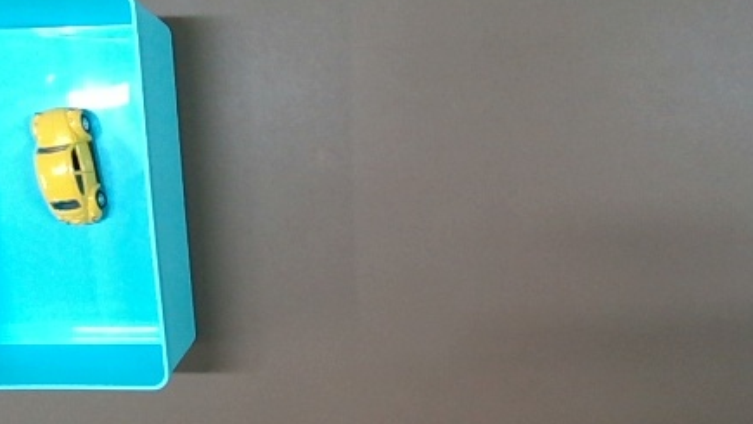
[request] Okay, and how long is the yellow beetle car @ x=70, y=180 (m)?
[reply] 0.102
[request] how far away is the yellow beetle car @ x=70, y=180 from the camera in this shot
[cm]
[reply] 59.3
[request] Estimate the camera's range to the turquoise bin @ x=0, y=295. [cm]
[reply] 65.9
